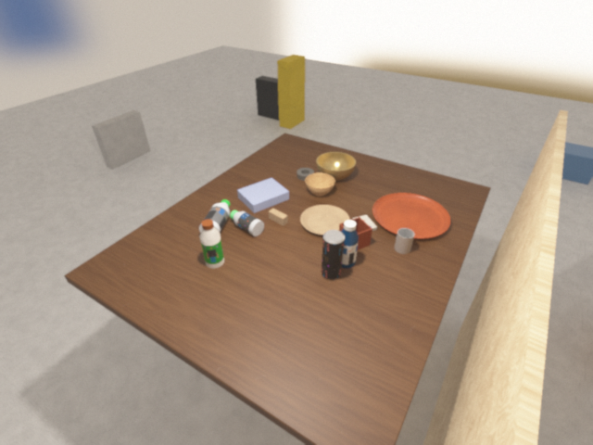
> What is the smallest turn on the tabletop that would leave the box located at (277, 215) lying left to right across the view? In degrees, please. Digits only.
40
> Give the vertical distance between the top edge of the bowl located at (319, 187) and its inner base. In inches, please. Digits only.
2.0
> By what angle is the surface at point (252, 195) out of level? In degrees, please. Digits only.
1
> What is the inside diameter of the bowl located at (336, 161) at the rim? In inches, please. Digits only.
5.4
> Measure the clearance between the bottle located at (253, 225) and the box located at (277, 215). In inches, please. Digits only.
2.2
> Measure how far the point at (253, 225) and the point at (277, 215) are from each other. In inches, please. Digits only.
3.9
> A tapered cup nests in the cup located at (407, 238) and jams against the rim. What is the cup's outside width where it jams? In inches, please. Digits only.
1.7
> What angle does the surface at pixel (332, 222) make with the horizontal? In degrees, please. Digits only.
0
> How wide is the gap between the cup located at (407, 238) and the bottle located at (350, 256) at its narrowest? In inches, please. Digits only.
5.1
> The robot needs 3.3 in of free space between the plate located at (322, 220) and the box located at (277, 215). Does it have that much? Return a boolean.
False
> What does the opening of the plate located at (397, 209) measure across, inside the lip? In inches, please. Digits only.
9.3
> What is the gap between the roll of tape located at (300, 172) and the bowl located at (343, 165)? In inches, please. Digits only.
0.8
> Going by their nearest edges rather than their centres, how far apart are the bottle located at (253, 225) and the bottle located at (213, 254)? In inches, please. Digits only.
4.3
